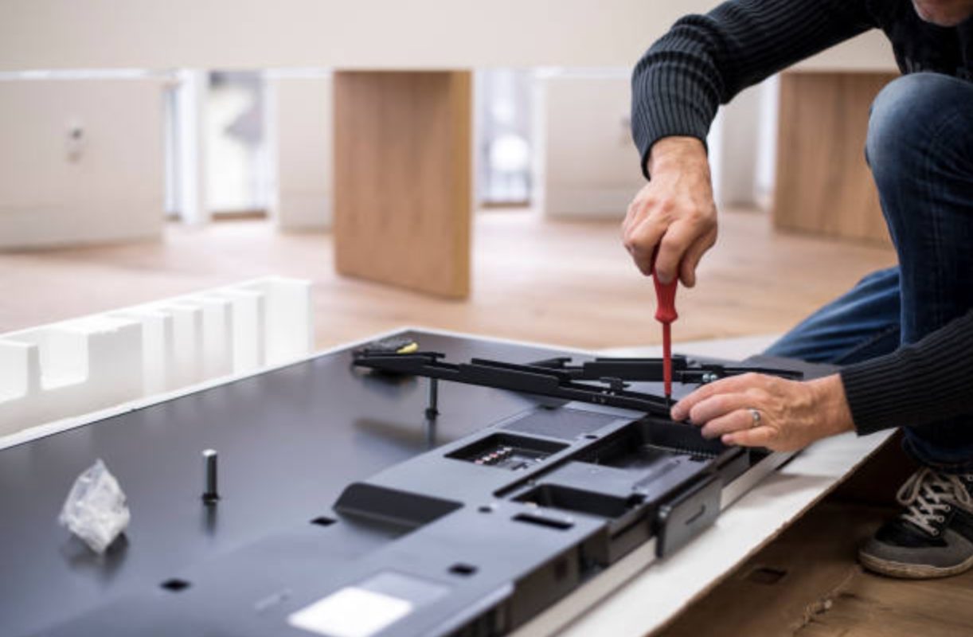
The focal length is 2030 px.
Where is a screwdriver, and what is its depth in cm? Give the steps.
Location: (666, 320)
Edge pixels: (658, 248), (670, 404)
Size in the image = √((670 − 658)² + (404 − 248)²) = 156 px
Real size ≈ 14.3 cm
Distance = focal length × real size / size in the image = 2030 × 14.3 / 156 = 186.1 cm
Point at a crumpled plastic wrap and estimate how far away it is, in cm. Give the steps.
Location: (95, 508)
Edge pixels: (96, 552), (99, 458)
Size in the image = √((99 − 96)² + (552 − 458)²) = 94 px
Real size ≈ 7.9 cm
Distance = focal length × real size / size in the image = 2030 × 7.9 / 94 = 170.6 cm
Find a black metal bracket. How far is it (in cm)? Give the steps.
Location: (560, 377)
Edge pixels: (353, 361), (797, 377)
Size in the image = √((797 − 353)² + (377 − 361)²) = 444 px
Real size ≈ 46.7 cm
Distance = focal length × real size / size in the image = 2030 × 46.7 / 444 = 213.5 cm
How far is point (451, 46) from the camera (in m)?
3.055
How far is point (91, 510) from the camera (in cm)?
168.8
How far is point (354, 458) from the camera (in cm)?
192.3
